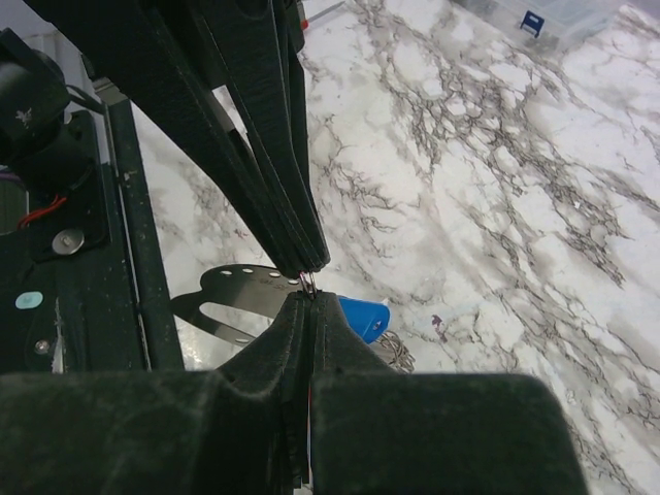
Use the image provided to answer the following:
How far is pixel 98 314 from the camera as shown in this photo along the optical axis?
0.35 meters

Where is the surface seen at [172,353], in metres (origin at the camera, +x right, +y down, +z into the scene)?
(-0.134, 0.086, 0.336)

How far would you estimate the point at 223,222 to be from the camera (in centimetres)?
39.8

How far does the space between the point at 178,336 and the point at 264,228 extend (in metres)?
0.26

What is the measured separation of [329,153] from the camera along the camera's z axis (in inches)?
17.36

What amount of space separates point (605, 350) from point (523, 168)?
19.6 centimetres

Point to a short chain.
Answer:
(393,353)

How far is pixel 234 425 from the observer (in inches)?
1.77

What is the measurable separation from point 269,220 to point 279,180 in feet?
0.04

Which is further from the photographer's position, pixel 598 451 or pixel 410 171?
pixel 410 171

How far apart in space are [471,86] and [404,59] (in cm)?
9.4

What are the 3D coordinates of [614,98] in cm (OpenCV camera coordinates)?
(33.6, -18.1, 47.6)

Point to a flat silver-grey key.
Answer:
[231, 294]

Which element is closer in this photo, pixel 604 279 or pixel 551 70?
pixel 604 279

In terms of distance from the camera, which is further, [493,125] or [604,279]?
[493,125]

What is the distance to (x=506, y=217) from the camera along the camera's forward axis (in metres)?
0.39

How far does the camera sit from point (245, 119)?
106 millimetres

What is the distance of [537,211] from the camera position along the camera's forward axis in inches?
15.62

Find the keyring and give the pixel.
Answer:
(307,284)

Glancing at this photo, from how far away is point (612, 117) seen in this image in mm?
461
